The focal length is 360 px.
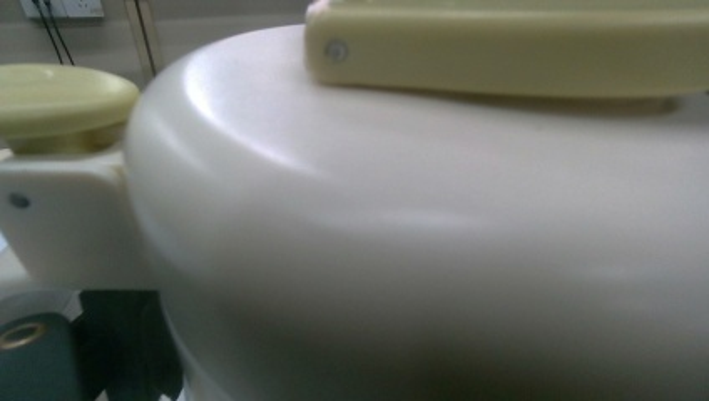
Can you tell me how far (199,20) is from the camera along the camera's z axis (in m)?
1.172

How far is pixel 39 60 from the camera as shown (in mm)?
995

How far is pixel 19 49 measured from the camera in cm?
96.3

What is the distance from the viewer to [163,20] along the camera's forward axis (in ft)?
3.678

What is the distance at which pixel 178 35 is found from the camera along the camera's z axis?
1.163 m

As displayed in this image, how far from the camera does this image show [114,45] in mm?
1075
